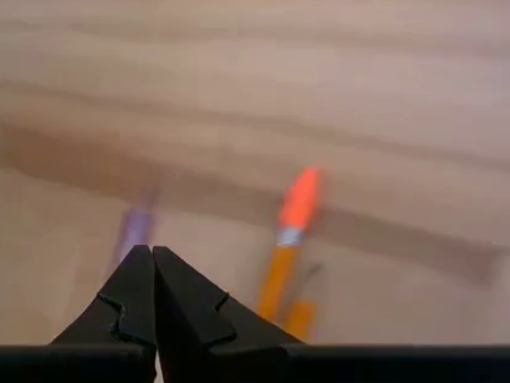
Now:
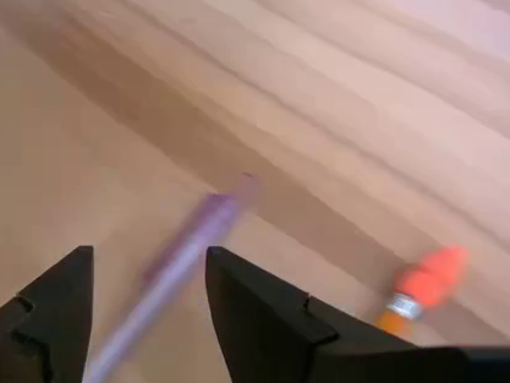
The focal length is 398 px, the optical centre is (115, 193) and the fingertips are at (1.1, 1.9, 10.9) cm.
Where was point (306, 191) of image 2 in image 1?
[193, 172]
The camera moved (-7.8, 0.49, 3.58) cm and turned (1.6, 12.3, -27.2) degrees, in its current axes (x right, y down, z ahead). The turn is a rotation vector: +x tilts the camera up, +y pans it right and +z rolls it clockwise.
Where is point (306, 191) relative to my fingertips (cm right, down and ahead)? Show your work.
Match in image 1: (193, 172)
Lens distortion: small
Without the rotation = (193, 172) rotated by (-1.6, -12.3, 27.2) degrees = (108, 201)
Disparity in x = 108 - 306 = -198 px
Pixels from centre = 108 - 115 = -7 px
Depth = (focal length · move right - pixels from centre · move ahead) / disparity = (398 · (-7.8) - (-7) · 3.58) / (-198) = (-3104.4 - (-25.06)) / (-198) = -3079.34 / (-198) = 15.6 cm
Right of the camera = (x - centre x) · depth / focal length = (306 - 115) · 15.6 / 398 = 7.5 cm
Down from the camera = (y - centre y) · depth / focal length = (191 - 193) · 15.6 / 398 = -0.1 cm
Offset = (right, down, depth) - fingertips = (7.5, -0.1, 15.6) - (1.1, 1.9, 10.9) = (6.4, -2.0, 4.7) cm
Between the fingers? no
